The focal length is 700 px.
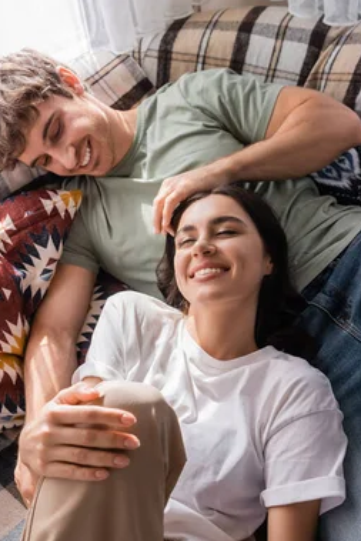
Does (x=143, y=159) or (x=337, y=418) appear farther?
(x=143, y=159)

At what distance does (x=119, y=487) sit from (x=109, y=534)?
0.07m

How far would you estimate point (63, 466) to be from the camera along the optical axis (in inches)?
39.3

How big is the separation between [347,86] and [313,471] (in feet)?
3.27

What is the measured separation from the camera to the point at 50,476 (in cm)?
101

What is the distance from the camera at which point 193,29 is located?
2015 millimetres

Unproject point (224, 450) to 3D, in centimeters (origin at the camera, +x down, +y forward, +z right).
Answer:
(32, 125, 8)

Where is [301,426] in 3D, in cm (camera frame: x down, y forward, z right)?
(27, 121, 21)

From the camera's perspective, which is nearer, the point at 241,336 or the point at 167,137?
the point at 241,336

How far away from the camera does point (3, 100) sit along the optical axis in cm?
158

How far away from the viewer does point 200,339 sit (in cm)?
138

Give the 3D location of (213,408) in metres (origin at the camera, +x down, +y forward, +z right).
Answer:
(0.26, 1.30, 0.06)

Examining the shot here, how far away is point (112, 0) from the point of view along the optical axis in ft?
6.35

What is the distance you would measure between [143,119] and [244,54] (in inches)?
13.9

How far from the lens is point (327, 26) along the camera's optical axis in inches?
73.5

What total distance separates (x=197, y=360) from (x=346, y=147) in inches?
24.5

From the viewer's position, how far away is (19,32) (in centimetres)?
194

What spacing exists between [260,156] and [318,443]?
66cm

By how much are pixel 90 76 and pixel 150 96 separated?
183mm

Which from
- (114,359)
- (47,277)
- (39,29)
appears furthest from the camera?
(39,29)

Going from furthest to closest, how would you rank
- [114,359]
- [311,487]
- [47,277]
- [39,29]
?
[39,29], [47,277], [114,359], [311,487]

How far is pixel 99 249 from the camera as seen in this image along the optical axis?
5.66ft

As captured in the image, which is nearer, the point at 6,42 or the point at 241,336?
the point at 241,336
